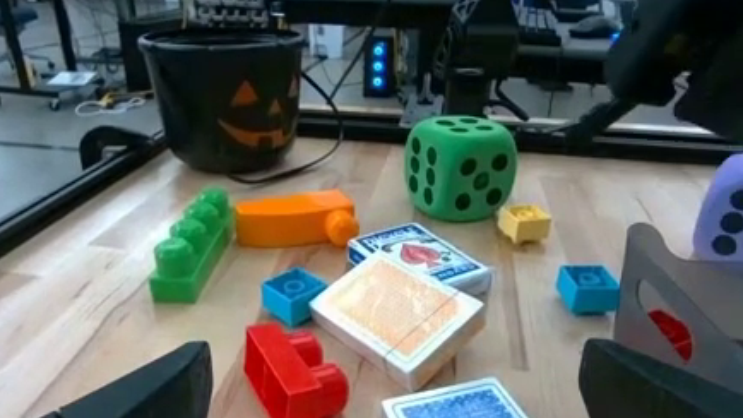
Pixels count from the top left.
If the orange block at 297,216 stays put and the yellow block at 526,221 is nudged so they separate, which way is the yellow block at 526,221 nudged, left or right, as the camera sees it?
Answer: right
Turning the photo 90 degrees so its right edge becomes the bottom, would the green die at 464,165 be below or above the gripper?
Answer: below
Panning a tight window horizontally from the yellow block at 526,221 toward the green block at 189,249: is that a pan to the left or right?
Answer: left
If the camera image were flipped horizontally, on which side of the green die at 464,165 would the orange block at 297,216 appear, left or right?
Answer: right
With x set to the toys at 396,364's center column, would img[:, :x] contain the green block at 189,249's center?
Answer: yes
